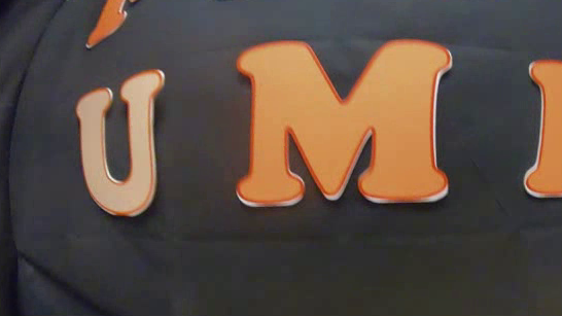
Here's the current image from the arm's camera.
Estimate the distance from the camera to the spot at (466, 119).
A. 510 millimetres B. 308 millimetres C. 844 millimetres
A
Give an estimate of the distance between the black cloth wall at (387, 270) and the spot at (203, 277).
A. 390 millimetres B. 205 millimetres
A
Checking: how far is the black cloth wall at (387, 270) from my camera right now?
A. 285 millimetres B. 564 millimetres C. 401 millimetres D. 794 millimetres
B
